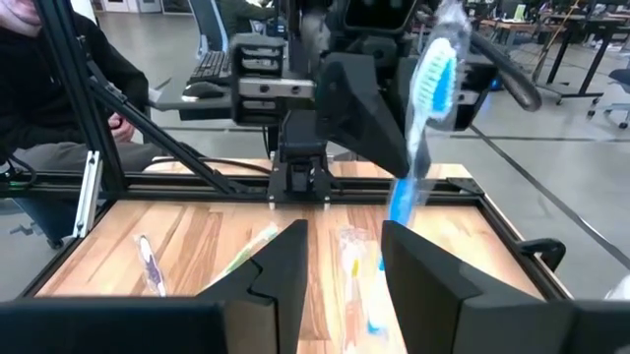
If you measured straight from the spot at pixel (346, 312) to the spot at pixel (309, 15) with a ruler, what would you get, in cm? Reply in plain English. Answer: The distance is about 36.4 cm.
Find the distance between the spot at pixel (36, 268) and the camera. In cm, please. Reply in plain English. Answer: Estimated at 47.8 cm.
Tell me the distance between the spot at pixel (517, 156) and the spot at pixel (588, 195). In cm, please. Reply in plain English. Answer: Somewhere around 63.9 cm.
